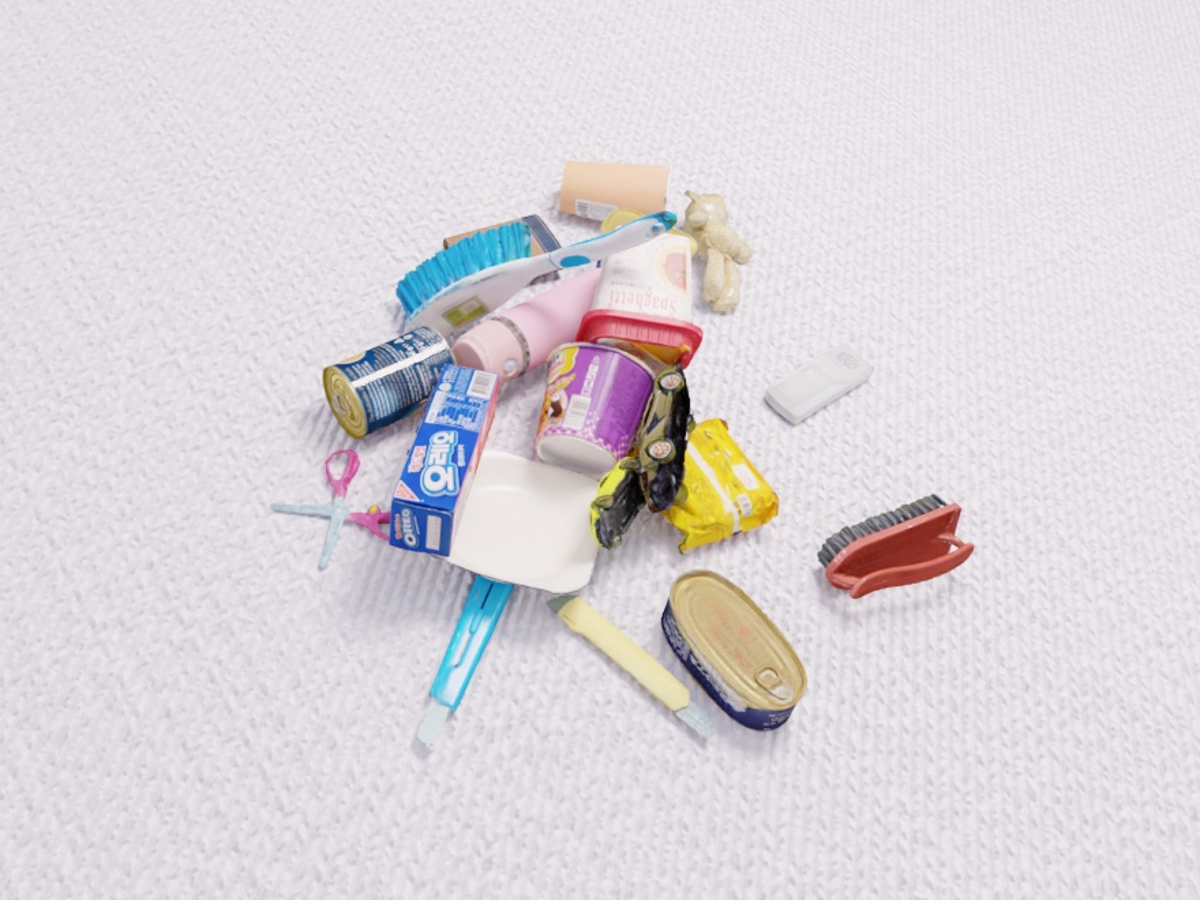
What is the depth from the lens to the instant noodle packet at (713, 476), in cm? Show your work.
Opposite edges: (697, 422), (748, 531)
True span across the line of sight: about 11.4 cm
Span in the image = sqrt((748 - 697)^2 + (531 - 422)^2) = 120 px
Focal length: about 1250 px
Distance = focal length * true span / span in the image = 1250 * 11.4 / 120 = 118.8 cm
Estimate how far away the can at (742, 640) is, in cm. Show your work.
Opposite edges: (672, 585), (791, 715)
True span across the line of sight: about 15.1 cm
Span in the image = sqrt((791 - 672)^2 + (715 - 585)^2) = 176 px
Distance = focal length * true span / span in the image = 1250 * 15.1 / 176 = 107.2 cm
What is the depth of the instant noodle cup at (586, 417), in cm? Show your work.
Opposite edges: (611, 345), (573, 470)
True span across the line of sight: about 12.3 cm
Span in the image = sqrt((611 - 573)^2 + (470 - 345)^2) = 131 px
Distance = focal length * true span / span in the image = 1250 * 12.3 / 131 = 117.4 cm
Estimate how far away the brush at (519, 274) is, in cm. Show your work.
Opposite edges: (409, 330), (642, 217)
True span across the line of sight: about 25.2 cm
Span in the image = sqrt((642 - 409)^2 + (330 - 217)^2) = 259 px
Distance = focal length * true span / span in the image = 1250 * 25.2 / 259 = 121.6 cm
